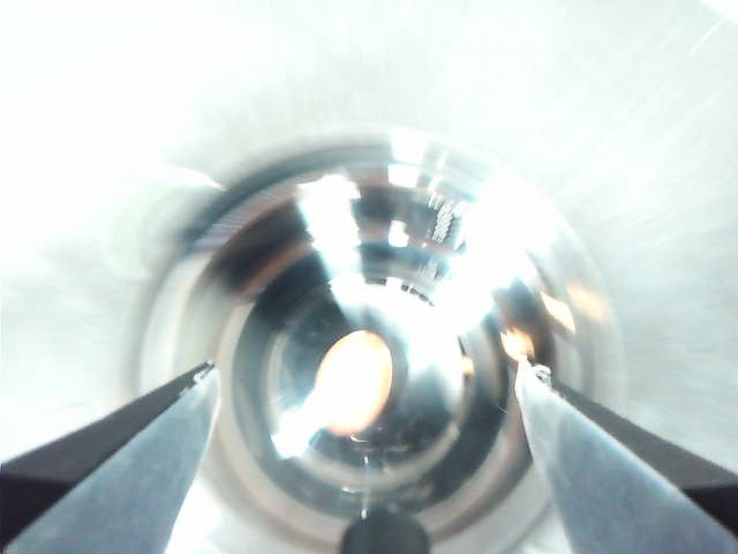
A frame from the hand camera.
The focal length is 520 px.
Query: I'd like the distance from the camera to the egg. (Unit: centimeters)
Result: Roughly 34.0 cm from the viewpoint.
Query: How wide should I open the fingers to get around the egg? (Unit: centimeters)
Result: I'd put it at 5.0 cm.
